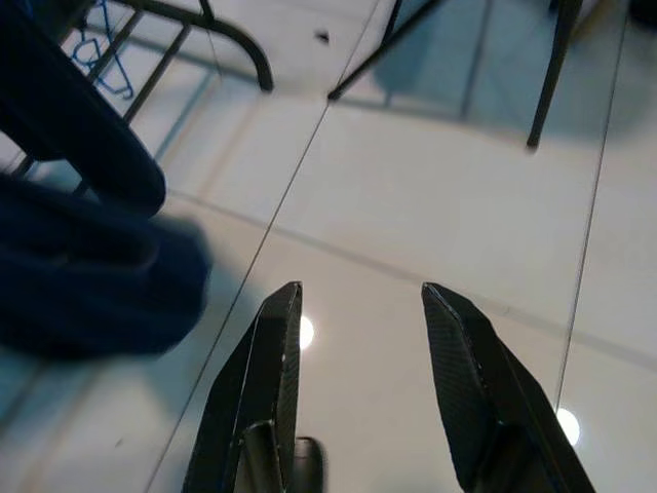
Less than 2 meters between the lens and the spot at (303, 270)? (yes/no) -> Yes.
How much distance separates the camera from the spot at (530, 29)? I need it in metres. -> 0.902 meters.
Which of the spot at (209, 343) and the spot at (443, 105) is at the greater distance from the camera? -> The spot at (443, 105).
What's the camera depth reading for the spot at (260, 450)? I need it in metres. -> 0.067 meters.
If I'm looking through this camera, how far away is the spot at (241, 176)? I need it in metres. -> 0.813 meters.
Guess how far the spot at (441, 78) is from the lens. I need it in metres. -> 0.866 meters.
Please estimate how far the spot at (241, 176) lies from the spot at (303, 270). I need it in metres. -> 0.228 meters.
